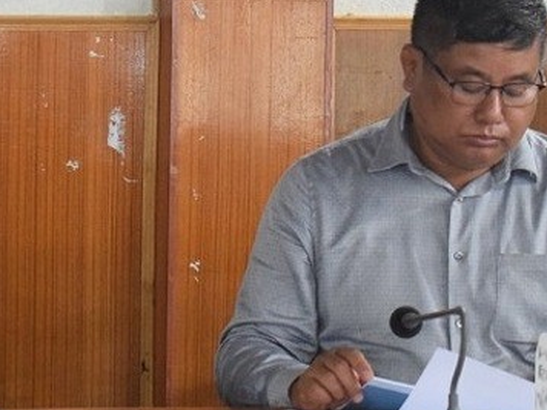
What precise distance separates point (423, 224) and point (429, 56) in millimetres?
299

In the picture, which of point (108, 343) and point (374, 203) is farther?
point (108, 343)

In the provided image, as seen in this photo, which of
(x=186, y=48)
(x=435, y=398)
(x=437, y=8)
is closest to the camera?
(x=435, y=398)

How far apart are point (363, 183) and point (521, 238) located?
0.96 ft

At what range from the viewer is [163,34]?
4.11 m

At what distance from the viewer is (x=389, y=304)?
9.30 ft

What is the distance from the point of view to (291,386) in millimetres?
2549

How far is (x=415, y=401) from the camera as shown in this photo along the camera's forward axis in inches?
88.5

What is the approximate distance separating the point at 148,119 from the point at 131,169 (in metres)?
0.14

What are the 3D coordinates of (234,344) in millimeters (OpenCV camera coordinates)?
(-67, 240, 2777)

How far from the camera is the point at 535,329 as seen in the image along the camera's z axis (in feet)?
9.28

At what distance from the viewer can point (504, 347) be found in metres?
2.82

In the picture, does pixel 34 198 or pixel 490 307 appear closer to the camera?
pixel 490 307

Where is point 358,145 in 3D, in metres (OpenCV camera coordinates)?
(0.15, -0.11, 2.98)

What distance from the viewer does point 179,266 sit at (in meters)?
4.08

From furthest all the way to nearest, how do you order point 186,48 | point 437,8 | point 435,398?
point 186,48, point 437,8, point 435,398

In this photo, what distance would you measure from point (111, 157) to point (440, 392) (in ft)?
6.73

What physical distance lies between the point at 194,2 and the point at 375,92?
1.86 ft

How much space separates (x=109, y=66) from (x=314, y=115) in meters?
0.54

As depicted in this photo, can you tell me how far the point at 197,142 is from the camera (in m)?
4.06

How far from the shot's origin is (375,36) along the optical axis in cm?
423

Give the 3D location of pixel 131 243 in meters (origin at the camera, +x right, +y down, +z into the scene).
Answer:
(-0.37, 0.10, 4.21)

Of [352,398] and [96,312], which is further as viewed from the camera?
[96,312]
